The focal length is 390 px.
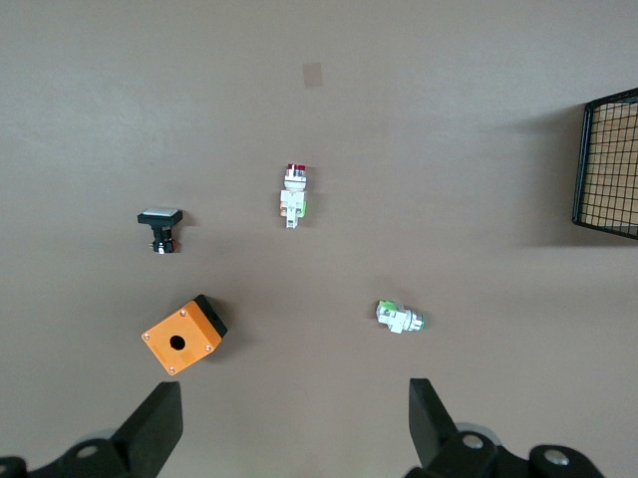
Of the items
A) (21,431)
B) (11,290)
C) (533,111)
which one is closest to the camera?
(533,111)

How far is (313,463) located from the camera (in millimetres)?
623

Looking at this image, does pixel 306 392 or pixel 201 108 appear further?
pixel 306 392

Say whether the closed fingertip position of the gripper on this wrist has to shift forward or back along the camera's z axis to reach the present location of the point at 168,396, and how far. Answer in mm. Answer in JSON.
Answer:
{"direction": "back", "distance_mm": 27}

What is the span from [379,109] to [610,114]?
11.43 inches

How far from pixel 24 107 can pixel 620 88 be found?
791 millimetres

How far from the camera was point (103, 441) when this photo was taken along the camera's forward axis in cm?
10.9

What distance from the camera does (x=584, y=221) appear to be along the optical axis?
0.512 metres

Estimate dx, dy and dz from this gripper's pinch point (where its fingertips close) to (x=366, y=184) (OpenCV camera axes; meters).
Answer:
(0.070, -0.142, 0.362)

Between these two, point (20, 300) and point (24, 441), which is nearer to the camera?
point (20, 300)

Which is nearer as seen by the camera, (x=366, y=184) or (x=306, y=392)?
(x=366, y=184)

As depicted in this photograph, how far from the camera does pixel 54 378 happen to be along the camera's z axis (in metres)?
0.620

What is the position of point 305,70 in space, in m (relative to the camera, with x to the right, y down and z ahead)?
(-0.022, -0.225, 0.501)

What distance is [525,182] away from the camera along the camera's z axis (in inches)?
20.17

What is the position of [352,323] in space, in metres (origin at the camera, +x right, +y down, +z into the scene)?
(0.044, 0.117, 0.568)

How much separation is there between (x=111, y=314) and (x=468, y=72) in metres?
0.615

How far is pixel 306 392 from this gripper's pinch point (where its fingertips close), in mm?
465

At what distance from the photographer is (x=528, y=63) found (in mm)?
482

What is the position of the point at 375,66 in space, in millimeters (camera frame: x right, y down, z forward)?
(68, -228, 495)

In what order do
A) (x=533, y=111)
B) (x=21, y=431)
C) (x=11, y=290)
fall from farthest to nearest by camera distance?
1. (x=21, y=431)
2. (x=11, y=290)
3. (x=533, y=111)

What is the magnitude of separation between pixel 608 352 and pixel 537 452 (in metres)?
0.585

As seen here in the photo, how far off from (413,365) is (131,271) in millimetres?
444

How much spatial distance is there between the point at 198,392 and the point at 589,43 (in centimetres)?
72.8

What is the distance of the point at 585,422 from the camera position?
1.892ft

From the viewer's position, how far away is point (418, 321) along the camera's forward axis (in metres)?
0.533

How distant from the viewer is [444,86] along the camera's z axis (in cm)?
49.4

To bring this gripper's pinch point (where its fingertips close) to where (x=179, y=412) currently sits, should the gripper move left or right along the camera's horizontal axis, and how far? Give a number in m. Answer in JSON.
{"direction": "left", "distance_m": 0.046}
